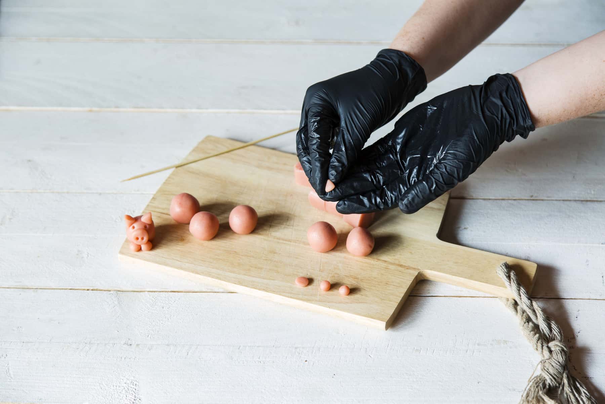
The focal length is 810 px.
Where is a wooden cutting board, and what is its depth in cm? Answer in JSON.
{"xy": [291, 248], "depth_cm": 75.0}
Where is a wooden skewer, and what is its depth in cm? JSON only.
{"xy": [211, 156], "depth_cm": 84.4}
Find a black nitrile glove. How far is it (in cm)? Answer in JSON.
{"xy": [434, 148], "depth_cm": 74.7}
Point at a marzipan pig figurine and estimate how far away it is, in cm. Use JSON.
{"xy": [139, 231], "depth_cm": 73.7}
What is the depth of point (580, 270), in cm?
74.9
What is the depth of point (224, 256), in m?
0.742
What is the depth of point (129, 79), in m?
1.012
